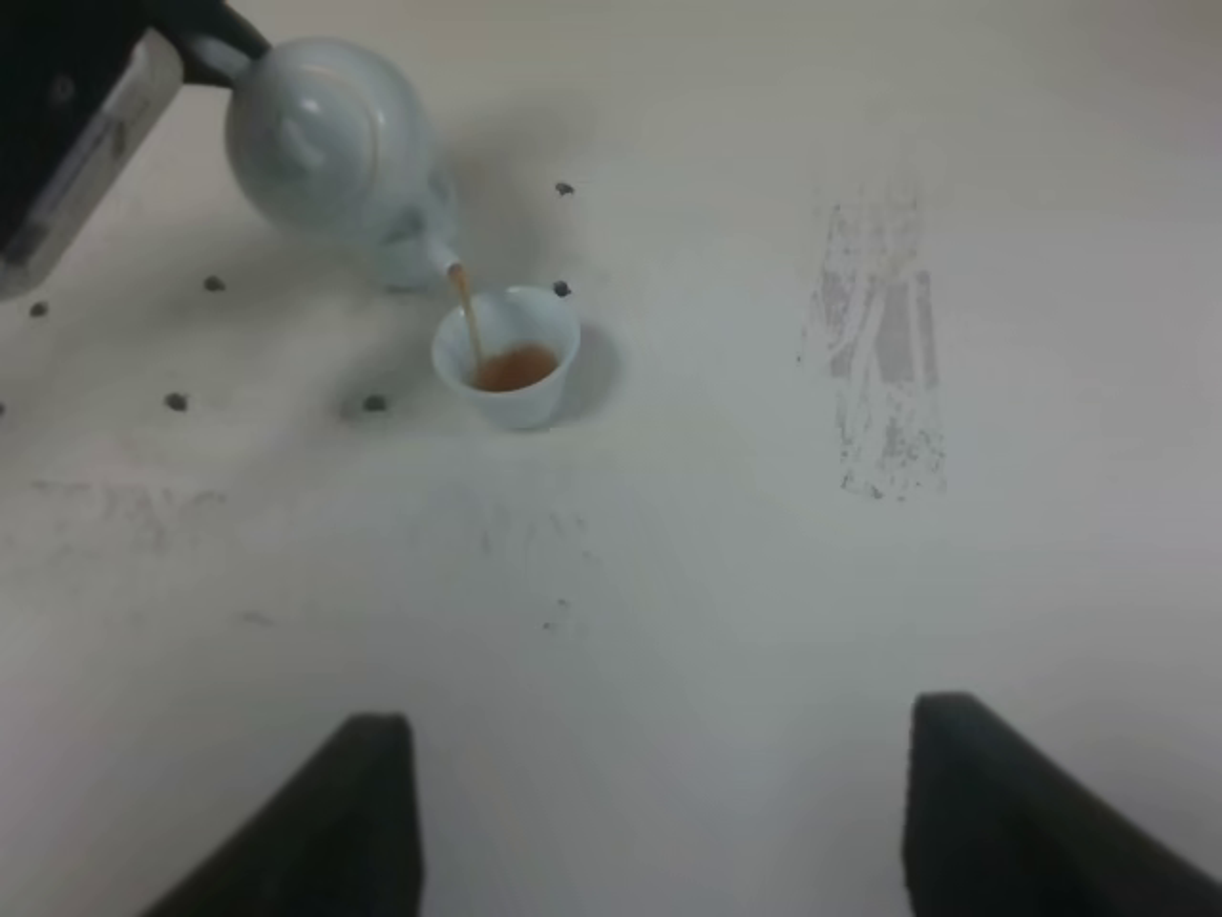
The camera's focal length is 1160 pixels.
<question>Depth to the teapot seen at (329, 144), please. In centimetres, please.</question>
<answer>40.6 cm</answer>
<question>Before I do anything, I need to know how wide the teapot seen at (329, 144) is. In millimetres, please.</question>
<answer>69 mm</answer>
